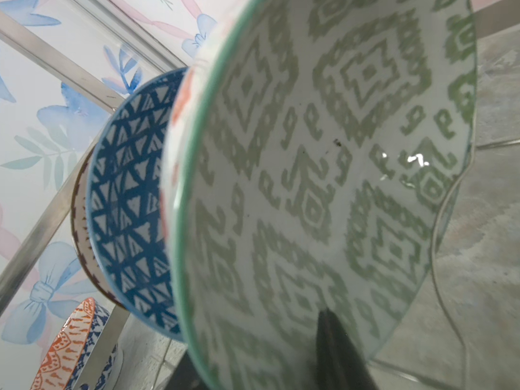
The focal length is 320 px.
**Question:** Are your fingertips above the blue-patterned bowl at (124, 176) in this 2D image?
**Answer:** No.

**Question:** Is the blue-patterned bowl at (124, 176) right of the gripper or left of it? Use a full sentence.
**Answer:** To grasp the blue-patterned bowl at (124, 176), the jaws have to slide left.

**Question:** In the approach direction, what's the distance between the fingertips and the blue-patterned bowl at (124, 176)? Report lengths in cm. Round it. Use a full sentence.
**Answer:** Only counting the approach direction, the blue-patterned bowl at (124, 176) is forward of the fingertip plane by 4 cm.

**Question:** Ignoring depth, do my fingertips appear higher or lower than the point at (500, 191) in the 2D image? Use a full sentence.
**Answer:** The fingertips are lower in the 2D image.

